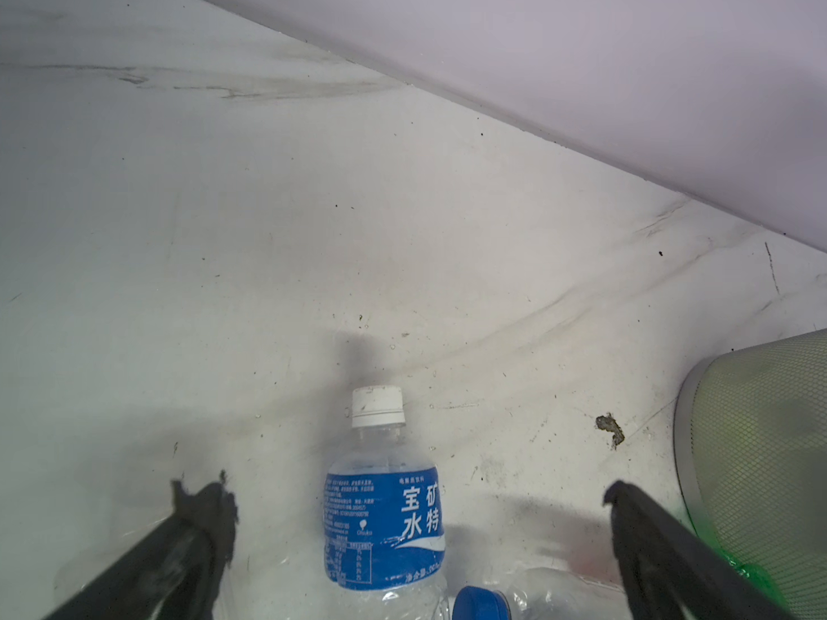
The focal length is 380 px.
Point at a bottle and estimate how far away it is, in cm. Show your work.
Location: (383, 496)
Edge pixels: (323, 514), (441, 508)
Size in pixels = √((441 - 323)² + (514 - 508)²) = 118 px
Real size ≈ 6.1 cm
Depth = focal length · real size / size in pixels = 380 · 6.1 / 118 = 19.6 cm
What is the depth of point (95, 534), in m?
0.189
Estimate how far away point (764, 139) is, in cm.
42.6
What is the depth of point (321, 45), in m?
0.343
